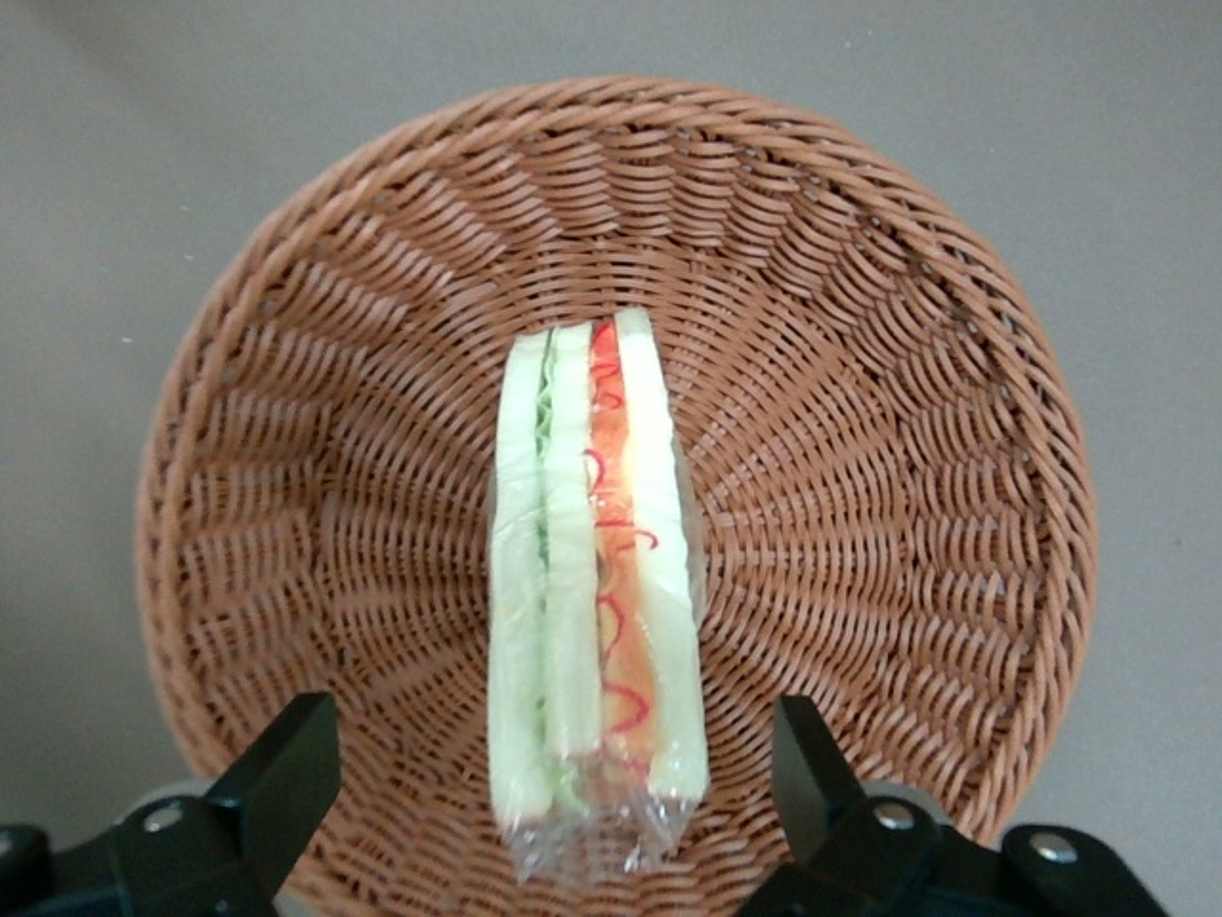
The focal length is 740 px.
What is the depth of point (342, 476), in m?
0.266
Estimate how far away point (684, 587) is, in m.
0.178
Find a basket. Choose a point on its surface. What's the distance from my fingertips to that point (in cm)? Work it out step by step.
Where the fingertips would meet: at (561, 705), depth: about 16.3 cm
Basket: at (881, 434), depth: about 26.2 cm
Ahead = object depth - fingertip depth = 26.2 - 16.3 = 9.9 cm
Right of the fingertips: about 10.6 cm
Down from the fingertips: about -6.4 cm
Distance = sqrt(ahead^2 + right^2 + down^2) = sqrt(9.9^2 + 10.6^2 + (-6.4)^2) = 15.9 cm
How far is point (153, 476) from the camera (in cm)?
22.5
